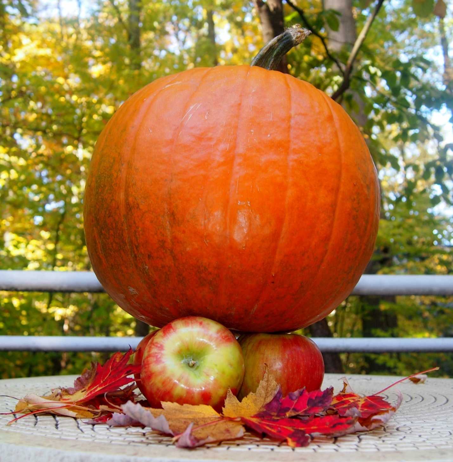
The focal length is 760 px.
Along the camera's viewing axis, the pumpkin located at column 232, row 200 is 64.4 cm out.
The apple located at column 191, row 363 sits 59.4 cm from the camera.
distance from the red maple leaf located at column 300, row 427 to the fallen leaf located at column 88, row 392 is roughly 19.0 cm
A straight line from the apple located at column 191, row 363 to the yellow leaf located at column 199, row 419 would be 7.5 cm long.
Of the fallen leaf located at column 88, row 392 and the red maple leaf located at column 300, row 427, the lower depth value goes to the red maple leaf.
